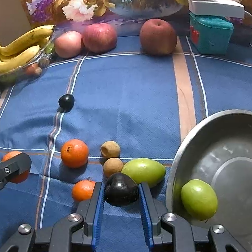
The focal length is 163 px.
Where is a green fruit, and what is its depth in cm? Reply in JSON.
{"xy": [199, 199], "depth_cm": 15.2}
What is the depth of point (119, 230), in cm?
18.6
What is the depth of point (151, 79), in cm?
26.3
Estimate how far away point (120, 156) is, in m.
0.224
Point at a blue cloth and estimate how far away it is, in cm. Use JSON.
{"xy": [125, 101], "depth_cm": 25.4}
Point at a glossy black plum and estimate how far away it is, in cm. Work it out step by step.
Location: (121, 189)
Endpoints: (121, 172), (121, 206)
Span in the image = 206 − 172 = 34 px
Actual span ≈ 2.6 cm
Distance from the camera = focal length × actual span ÷ span in the image = 163 × 2.6 ÷ 34 = 12.5 cm
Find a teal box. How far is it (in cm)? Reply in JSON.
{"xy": [210, 32], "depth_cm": 22.2}
